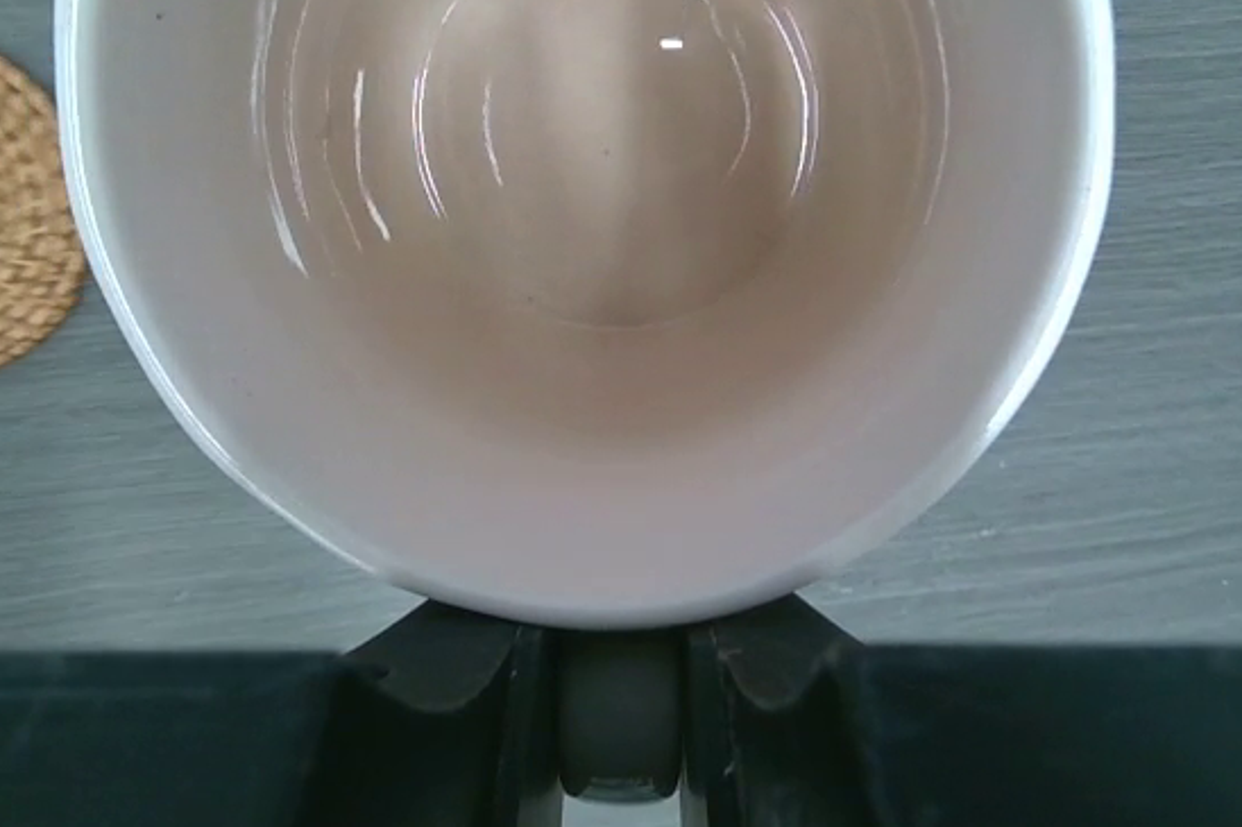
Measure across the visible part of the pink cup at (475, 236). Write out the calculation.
Physical size ≈ 9.2 cm
Edges: (84, 236), (1095, 236)
Apparent size = 1095 − 84 = 1011 px
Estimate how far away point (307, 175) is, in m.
0.103
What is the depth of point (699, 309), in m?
0.131
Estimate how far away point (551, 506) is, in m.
0.099
